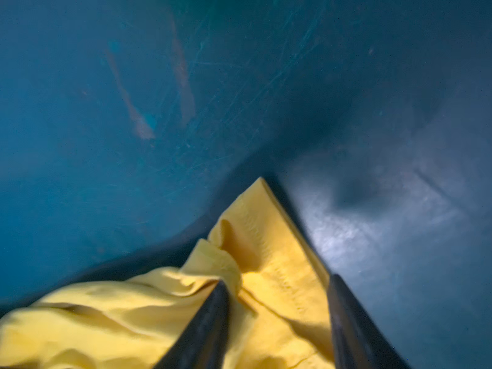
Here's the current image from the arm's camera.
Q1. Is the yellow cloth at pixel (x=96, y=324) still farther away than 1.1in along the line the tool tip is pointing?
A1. Yes.

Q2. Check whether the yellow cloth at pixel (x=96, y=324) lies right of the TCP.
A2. No.

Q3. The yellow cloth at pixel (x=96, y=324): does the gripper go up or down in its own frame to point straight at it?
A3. Down.

